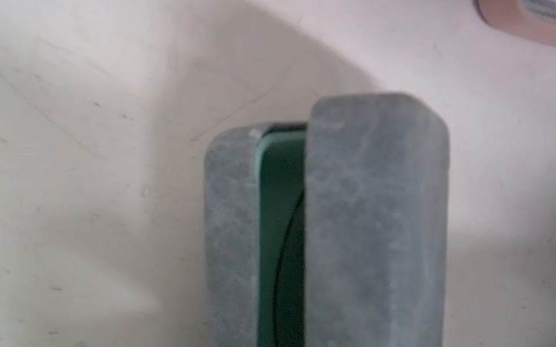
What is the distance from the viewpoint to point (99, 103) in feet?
0.330

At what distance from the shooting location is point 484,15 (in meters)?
0.169

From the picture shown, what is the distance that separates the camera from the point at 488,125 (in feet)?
0.575

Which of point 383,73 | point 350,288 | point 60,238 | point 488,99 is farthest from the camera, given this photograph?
point 488,99

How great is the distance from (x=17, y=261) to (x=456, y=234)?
0.160 m

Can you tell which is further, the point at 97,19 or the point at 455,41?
the point at 455,41

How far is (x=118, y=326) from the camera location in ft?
0.340

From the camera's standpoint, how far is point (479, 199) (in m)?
0.174

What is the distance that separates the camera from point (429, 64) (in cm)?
15.9

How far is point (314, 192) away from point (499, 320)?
15.2 centimetres

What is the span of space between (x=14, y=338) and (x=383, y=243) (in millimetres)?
98

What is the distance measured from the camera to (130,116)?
0.105m

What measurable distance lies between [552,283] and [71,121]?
21.5 cm

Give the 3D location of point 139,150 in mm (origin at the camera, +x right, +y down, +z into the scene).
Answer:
(-41, -6, 107)

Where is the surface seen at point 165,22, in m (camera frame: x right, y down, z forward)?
(-0.033, -0.040, 0.110)

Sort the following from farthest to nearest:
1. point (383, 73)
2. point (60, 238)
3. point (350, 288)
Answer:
point (383, 73)
point (60, 238)
point (350, 288)

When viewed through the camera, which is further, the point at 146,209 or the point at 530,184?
the point at 530,184

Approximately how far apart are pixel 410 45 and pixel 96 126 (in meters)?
0.114

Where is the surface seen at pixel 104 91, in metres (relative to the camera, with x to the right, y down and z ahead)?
(-0.049, -0.022, 0.101)

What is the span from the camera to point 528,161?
18.8 centimetres

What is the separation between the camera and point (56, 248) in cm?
9.5

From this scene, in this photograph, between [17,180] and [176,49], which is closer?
[17,180]

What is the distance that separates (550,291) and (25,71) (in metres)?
0.230
